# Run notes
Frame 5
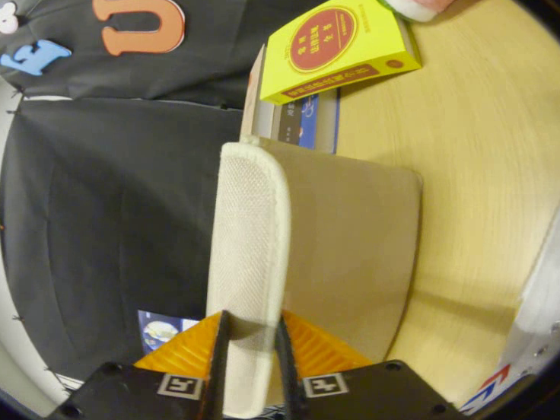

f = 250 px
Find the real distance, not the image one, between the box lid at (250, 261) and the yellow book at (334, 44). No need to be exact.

31 cm

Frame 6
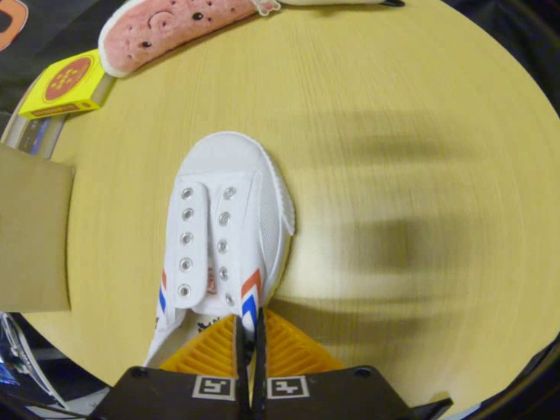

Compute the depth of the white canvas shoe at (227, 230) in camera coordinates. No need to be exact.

15 cm

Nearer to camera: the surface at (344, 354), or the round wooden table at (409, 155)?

the surface at (344, 354)

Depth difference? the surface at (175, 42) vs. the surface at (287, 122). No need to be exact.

5 cm

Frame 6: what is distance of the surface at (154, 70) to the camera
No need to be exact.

28 cm

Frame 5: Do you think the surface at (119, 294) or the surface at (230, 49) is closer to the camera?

the surface at (230, 49)

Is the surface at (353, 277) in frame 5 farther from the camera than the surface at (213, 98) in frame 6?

no

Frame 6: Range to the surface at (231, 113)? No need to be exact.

21 cm

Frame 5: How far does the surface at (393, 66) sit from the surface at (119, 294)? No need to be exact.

134 cm

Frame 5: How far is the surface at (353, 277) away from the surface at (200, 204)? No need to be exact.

92 cm

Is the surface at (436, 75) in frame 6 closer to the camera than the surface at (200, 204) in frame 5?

yes

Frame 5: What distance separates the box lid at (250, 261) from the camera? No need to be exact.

13 cm

